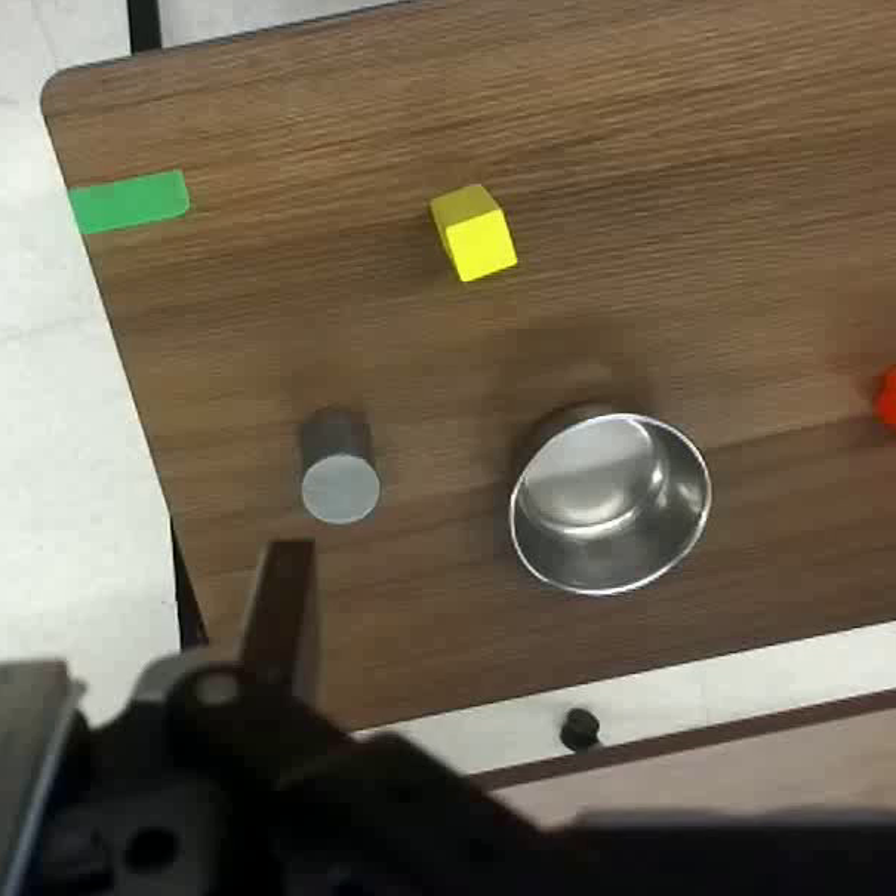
| the bowl width | 124 mm |
